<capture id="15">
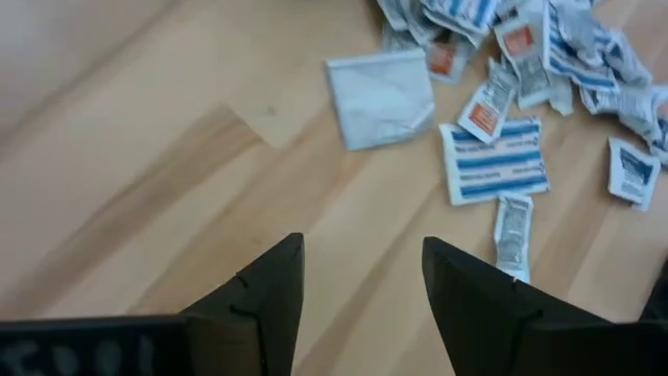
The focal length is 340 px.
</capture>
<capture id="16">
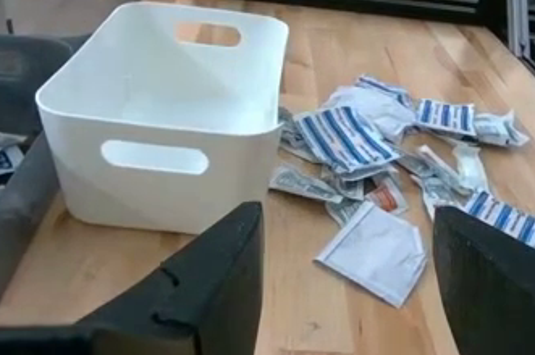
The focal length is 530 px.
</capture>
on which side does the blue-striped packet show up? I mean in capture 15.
right
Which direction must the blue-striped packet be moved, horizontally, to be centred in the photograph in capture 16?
left
